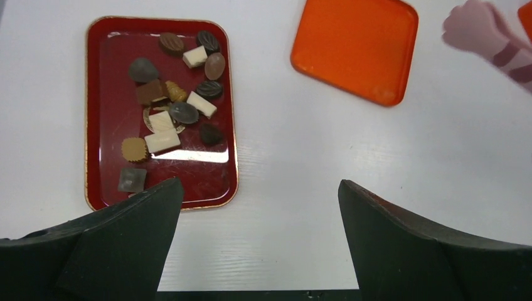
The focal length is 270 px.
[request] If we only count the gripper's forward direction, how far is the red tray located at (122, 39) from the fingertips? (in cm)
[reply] The forward offset of the red tray located at (122, 39) from the gripper's fingertips along the gripper's pointing direction is 24.3 cm.
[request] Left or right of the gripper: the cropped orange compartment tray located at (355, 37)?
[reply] With the gripper as reference, the cropped orange compartment tray located at (355, 37) sits to the right.
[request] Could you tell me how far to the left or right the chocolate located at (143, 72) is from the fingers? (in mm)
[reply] The side offset from the fingertips to the chocolate located at (143, 72) works out to 147 mm left.
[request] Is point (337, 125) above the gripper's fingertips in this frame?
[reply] Yes.
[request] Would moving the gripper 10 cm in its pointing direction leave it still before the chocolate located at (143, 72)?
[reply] Yes.
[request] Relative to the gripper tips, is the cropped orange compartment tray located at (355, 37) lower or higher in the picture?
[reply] The cropped orange compartment tray located at (355, 37) is higher in the picture.
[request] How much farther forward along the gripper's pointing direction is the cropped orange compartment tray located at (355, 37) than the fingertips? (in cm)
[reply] Only counting the approach direction, the cropped orange compartment tray located at (355, 37) is forward of the fingertip plane by 32.3 cm.
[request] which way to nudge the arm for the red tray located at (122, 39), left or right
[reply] Compared with the jaws, the red tray located at (122, 39) is off to the left.
